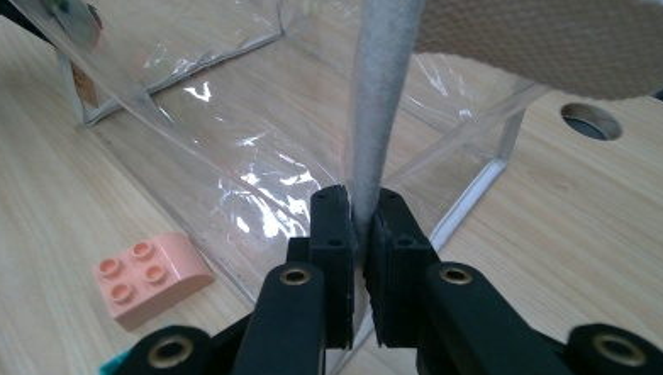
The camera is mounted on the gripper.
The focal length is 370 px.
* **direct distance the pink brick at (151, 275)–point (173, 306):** 0.020 metres
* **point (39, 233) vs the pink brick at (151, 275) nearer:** the pink brick at (151, 275)
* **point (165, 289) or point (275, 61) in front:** point (165, 289)
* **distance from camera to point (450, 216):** 0.236 metres
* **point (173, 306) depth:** 0.183 metres
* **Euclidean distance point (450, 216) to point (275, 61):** 0.208 metres
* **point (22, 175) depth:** 0.228 metres
